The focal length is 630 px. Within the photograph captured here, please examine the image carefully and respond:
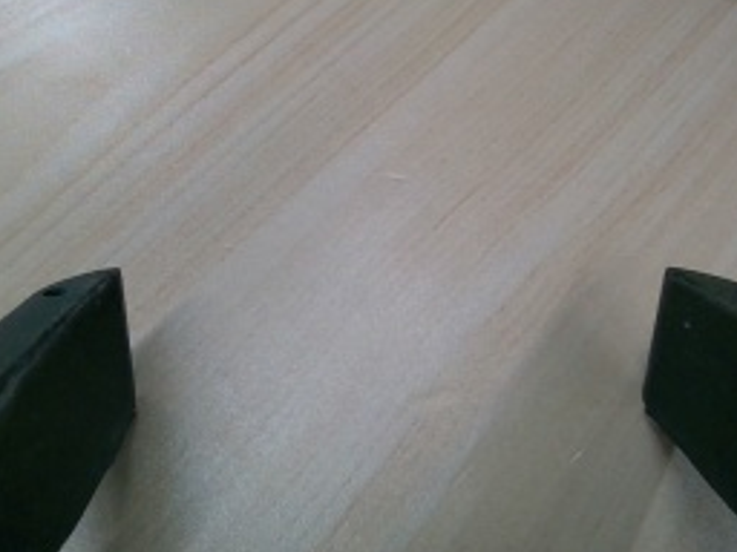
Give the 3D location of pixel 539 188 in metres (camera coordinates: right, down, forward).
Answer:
(0.034, -0.018, 0.126)

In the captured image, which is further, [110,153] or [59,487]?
[110,153]

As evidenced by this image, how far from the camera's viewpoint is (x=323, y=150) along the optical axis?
0.422ft

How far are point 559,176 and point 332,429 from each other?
0.068 meters

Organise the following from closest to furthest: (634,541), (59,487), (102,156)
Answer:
1. (59,487)
2. (634,541)
3. (102,156)

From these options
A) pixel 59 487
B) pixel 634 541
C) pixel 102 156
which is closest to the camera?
pixel 59 487

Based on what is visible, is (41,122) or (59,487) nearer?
(59,487)

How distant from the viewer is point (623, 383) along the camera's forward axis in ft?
0.353

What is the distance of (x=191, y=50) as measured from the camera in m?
0.140

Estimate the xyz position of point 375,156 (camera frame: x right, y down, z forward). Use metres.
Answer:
(0.001, -0.025, 0.129)

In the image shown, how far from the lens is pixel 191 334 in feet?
0.356

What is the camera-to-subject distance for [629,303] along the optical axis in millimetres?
115

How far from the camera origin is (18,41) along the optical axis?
0.138 metres

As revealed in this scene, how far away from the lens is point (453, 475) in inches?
3.91

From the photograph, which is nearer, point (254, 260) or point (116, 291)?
point (116, 291)

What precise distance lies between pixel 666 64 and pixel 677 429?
9.1 centimetres

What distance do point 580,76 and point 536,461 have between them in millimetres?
87

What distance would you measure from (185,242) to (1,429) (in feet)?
0.201

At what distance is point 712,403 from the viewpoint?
80 mm

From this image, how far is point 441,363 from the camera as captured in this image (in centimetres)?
10.8

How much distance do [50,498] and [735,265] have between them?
0.388ft

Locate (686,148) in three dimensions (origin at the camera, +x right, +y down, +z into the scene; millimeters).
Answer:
(66, -27, 133)
